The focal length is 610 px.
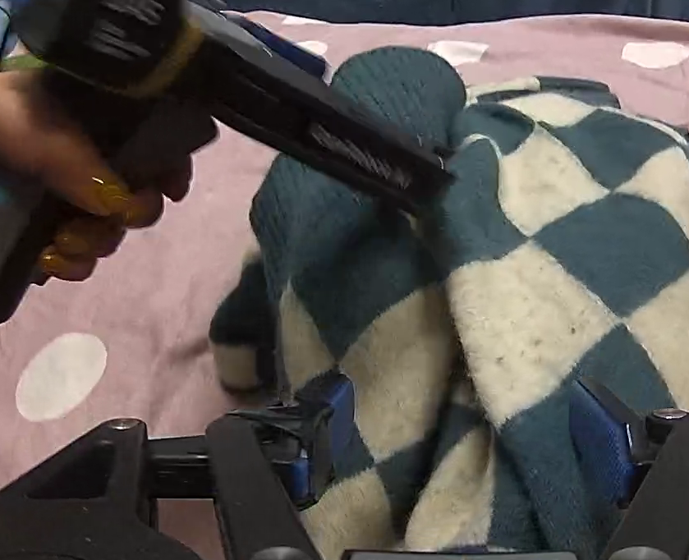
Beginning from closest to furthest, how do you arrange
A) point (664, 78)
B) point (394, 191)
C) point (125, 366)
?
point (394, 191)
point (125, 366)
point (664, 78)

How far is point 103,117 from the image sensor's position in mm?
155

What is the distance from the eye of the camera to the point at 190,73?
0.484 ft

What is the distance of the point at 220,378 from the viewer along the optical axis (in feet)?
1.00

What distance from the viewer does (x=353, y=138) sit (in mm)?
169

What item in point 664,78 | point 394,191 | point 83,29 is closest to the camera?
point 83,29

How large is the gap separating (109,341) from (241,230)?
0.388 feet

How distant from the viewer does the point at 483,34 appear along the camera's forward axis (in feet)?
1.95

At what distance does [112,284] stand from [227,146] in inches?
7.11

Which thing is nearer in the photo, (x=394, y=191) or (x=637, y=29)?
(x=394, y=191)

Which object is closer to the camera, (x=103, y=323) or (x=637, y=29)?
(x=103, y=323)

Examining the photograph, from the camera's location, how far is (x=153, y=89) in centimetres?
14.5

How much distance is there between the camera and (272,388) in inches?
11.30

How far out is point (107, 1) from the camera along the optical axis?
12.5cm

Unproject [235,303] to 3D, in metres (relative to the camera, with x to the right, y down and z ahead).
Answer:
(-0.052, 0.011, 0.286)

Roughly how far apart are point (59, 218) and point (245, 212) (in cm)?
26.1

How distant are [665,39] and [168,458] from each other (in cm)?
56.8

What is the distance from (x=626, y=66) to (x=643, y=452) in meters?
0.47

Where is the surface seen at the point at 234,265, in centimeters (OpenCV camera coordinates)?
(-7.0, -0.9, 38.3)

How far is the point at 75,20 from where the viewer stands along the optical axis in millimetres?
125

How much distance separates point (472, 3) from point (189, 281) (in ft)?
2.81

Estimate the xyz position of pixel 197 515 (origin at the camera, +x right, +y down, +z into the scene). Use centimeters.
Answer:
(-6.4, 9.5, 23.3)
